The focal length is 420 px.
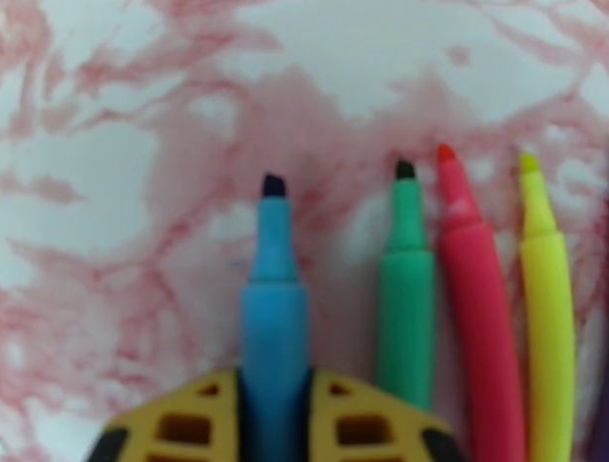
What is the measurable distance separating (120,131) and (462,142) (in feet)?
0.352

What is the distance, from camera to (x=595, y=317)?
110 mm

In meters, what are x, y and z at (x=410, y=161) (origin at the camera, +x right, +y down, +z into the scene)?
(0.031, -0.020, 0.117)

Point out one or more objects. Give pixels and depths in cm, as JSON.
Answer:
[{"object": "blue marker", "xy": [273, 300], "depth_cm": 8.4}]

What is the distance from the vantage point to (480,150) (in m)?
0.119

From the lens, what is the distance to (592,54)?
131 mm

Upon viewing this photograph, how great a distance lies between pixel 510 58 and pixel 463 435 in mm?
130

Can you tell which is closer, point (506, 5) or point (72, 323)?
point (72, 323)

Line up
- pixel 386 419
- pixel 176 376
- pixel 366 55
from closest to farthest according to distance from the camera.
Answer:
pixel 386 419
pixel 176 376
pixel 366 55

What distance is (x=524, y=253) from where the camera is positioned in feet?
0.347

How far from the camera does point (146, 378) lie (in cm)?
10.3

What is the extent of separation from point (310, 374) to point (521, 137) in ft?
0.330

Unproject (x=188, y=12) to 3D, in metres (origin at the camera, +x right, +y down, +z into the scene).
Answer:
(-0.041, -0.077, 0.125)

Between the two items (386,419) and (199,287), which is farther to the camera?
(199,287)

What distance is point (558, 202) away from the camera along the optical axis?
0.117 m

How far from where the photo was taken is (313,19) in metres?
0.126

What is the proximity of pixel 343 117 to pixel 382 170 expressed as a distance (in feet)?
0.066

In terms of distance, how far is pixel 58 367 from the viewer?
0.331 feet
